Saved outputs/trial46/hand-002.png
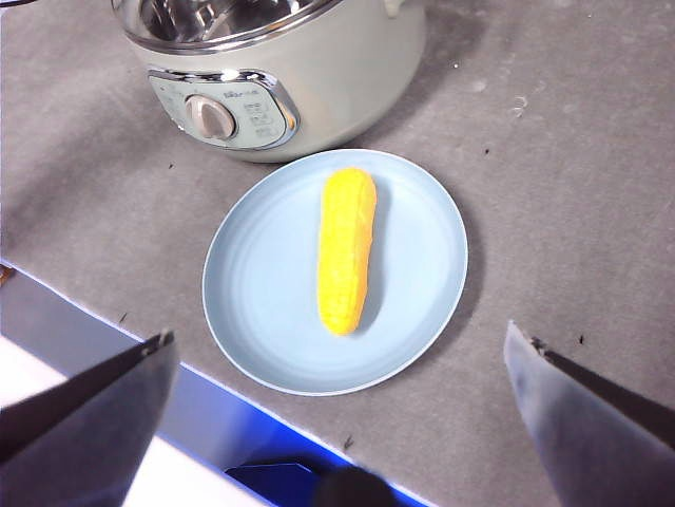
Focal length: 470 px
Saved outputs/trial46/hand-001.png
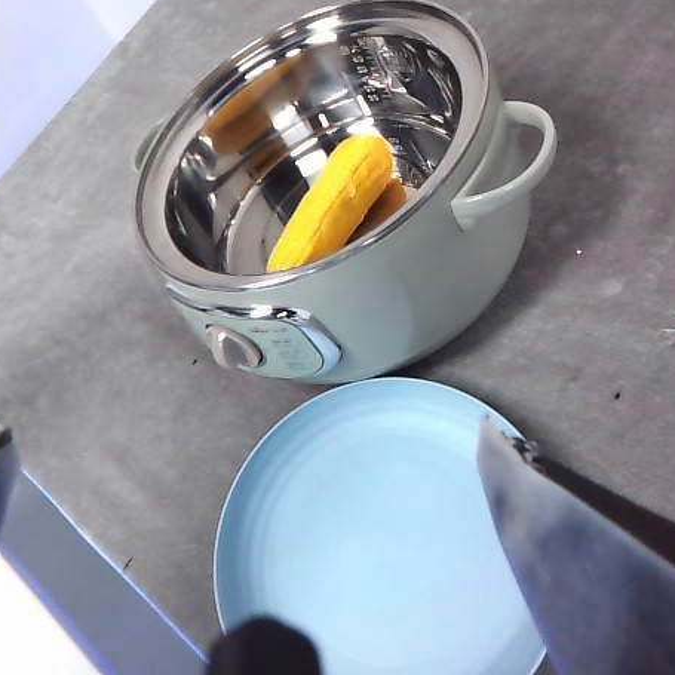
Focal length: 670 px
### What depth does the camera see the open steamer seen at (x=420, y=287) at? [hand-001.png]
It's about 14.8 in away.

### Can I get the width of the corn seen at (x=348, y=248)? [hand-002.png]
roughly 1.5 in

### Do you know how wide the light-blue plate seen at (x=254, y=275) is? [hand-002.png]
About 8.0 in, judging by the image.

